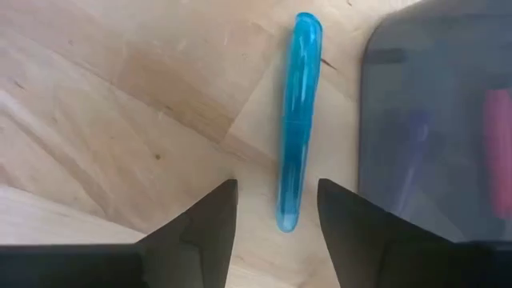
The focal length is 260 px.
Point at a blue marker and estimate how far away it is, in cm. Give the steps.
Pixel: (298, 120)
Edges: (281, 121), (312, 123)
Apparent span = √((312 - 281)² + (123 - 121)²) = 31 px
Physical span ≈ 1.2 cm
Distance from the camera = focal length · physical span / apparent span = 260 · 1.2 / 31 = 10.1 cm
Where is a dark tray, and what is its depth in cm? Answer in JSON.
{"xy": [436, 112], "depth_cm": 11.5}
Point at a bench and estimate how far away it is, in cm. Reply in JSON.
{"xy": [120, 104], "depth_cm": 8.6}
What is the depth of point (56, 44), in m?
0.08
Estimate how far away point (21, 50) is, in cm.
7.5
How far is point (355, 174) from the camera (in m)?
0.12
